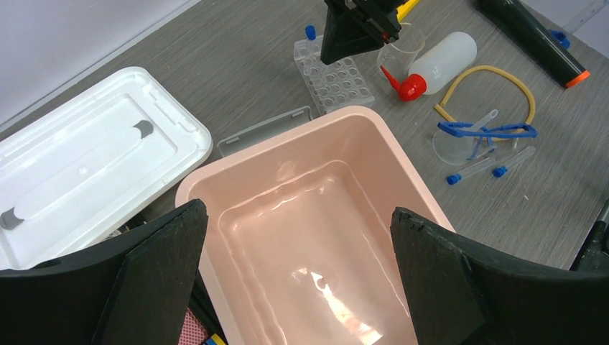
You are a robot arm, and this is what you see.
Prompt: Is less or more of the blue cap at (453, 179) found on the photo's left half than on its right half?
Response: less

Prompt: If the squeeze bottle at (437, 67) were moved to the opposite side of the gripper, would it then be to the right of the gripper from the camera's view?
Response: no

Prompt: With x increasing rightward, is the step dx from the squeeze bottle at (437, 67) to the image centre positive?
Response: no

